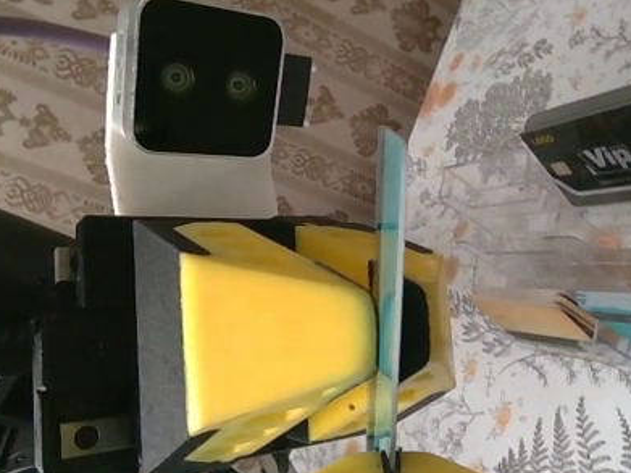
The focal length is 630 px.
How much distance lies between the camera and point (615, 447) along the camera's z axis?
34.1cm

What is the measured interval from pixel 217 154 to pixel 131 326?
5.4 centimetres

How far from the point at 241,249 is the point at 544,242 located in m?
0.288

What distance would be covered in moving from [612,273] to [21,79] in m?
0.598

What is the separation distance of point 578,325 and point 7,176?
58.1 centimetres

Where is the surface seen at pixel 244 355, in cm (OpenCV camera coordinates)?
(-1.2, 2.1, 11.4)

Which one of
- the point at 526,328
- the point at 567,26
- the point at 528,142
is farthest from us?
the point at 567,26

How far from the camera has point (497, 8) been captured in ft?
2.095

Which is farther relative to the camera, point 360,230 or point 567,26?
point 567,26

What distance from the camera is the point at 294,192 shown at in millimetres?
771

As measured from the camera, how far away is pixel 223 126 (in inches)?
7.34

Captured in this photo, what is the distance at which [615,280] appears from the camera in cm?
32.3

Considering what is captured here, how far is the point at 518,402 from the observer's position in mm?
425

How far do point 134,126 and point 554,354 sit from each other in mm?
330

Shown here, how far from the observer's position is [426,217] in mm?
631

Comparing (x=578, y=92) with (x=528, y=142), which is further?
(x=578, y=92)

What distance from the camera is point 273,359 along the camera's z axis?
4.40 inches

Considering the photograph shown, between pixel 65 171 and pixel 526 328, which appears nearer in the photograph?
pixel 526 328

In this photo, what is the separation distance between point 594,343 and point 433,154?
327 millimetres

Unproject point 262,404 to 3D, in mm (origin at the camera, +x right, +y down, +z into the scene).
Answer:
(-9, 29, 111)

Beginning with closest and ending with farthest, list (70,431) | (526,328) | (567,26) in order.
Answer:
1. (70,431)
2. (526,328)
3. (567,26)

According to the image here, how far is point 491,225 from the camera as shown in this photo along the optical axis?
0.516m

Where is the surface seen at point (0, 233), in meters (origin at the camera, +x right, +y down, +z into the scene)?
(-0.108, -0.001, 0.230)
